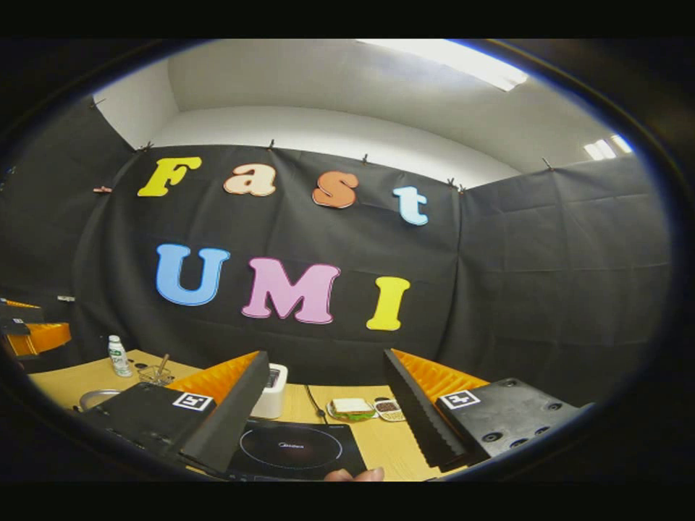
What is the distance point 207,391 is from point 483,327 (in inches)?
41.86

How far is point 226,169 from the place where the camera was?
82.5cm

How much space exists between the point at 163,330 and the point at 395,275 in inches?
42.27

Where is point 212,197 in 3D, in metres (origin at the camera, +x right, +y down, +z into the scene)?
(-0.575, -0.332, 0.781)

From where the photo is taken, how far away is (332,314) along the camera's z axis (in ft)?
2.74

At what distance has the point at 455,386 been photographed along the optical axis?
0.08 meters

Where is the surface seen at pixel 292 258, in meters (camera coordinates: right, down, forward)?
(-0.213, -0.010, 0.836)

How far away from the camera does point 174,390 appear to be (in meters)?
0.05

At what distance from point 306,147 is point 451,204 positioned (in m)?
0.88

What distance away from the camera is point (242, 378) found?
9.0 centimetres

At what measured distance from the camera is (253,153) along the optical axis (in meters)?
0.87

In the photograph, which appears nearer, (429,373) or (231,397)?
(231,397)

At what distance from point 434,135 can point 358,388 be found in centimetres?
181.4

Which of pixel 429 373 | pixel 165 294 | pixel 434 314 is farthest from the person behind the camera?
pixel 434 314

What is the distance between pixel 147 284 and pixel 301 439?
0.93 meters

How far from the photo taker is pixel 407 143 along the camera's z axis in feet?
3.78

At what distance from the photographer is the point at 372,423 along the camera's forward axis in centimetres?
46.4

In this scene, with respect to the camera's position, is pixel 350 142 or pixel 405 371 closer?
pixel 405 371

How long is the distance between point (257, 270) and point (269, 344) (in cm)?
32.7

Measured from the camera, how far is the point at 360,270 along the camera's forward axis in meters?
0.90

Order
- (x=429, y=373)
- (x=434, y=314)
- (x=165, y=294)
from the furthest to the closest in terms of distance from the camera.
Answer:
(x=434, y=314)
(x=165, y=294)
(x=429, y=373)

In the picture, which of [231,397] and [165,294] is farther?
[165,294]

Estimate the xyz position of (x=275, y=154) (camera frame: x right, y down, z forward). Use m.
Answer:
(-0.325, -0.589, 0.889)
